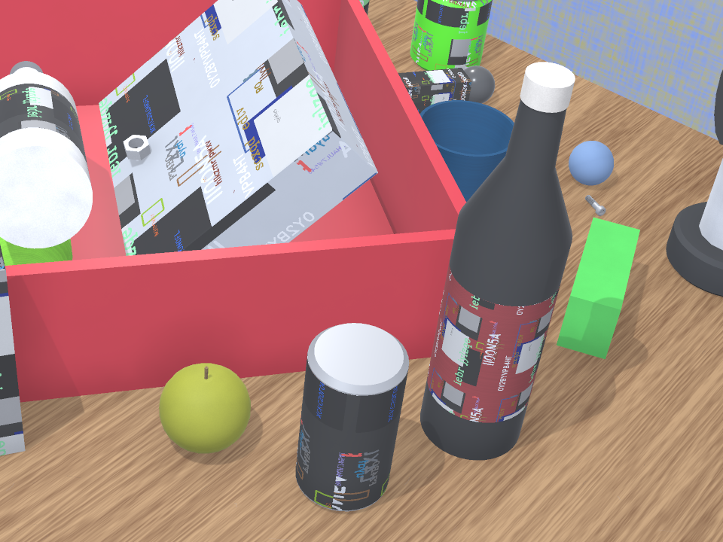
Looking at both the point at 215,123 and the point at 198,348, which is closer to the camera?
the point at 198,348

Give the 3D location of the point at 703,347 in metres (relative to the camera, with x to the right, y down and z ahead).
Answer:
(0.284, 0.063, 1.013)

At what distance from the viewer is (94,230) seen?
3.425ft

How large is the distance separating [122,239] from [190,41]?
0.187 m

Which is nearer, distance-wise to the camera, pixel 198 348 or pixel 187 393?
pixel 187 393

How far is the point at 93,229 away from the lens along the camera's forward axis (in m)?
1.045

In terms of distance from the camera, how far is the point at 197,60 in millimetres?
1049

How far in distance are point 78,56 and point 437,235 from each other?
0.451m

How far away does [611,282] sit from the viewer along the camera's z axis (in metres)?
0.980

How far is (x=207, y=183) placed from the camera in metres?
0.941

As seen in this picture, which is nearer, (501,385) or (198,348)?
(501,385)

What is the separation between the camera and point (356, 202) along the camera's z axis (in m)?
1.113

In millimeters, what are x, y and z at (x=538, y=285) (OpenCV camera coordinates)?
(114, 9, 788)

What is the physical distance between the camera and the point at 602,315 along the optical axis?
3.163ft

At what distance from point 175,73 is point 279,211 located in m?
0.218

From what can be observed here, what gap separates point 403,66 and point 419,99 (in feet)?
0.590

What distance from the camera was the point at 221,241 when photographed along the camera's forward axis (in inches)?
36.18
